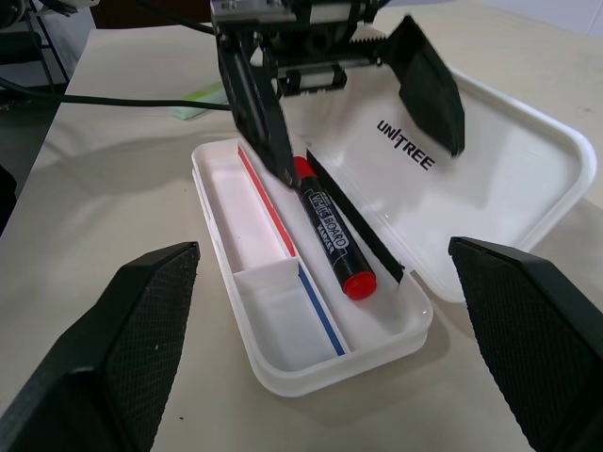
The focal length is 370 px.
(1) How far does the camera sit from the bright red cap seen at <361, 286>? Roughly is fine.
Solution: 16 centimeters
